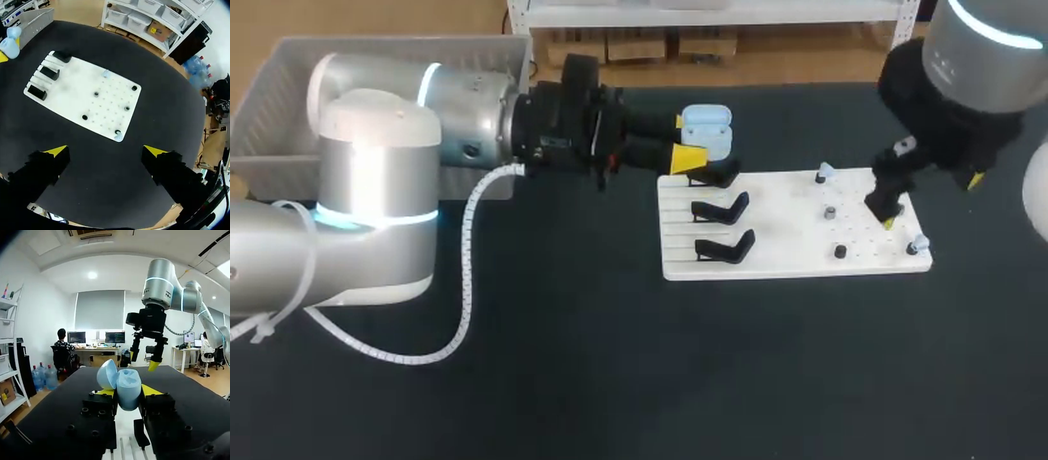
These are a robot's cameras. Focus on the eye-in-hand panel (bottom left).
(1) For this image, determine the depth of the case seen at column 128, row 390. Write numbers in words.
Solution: Nine centimetres
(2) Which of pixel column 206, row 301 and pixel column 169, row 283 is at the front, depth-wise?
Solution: Pixel column 169, row 283
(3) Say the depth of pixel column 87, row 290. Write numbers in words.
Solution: Two hundred eighty-three centimetres
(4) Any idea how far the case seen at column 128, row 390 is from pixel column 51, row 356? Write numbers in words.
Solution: Two hundred seventy-eight centimetres
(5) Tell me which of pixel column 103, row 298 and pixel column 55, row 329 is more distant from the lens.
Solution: Pixel column 103, row 298
